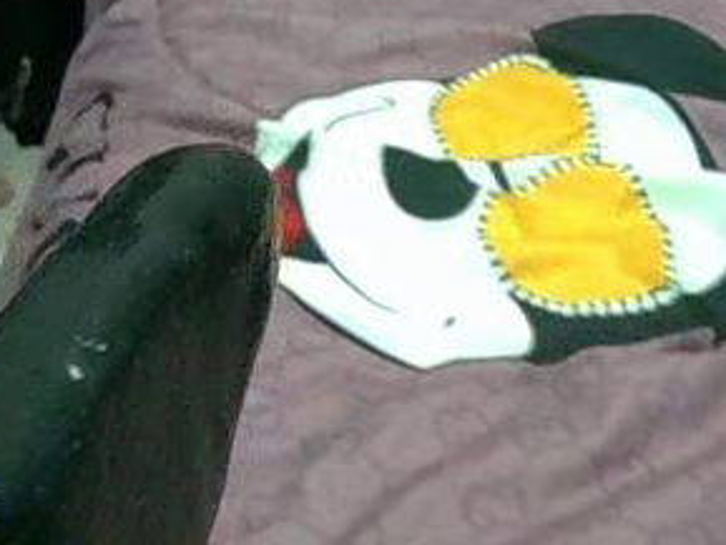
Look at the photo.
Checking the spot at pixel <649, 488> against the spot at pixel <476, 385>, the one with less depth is the spot at pixel <649, 488>.
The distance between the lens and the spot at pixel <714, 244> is 35 cm.
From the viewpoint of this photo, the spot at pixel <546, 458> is 27 cm away.
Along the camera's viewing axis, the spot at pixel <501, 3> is 49 cm out.
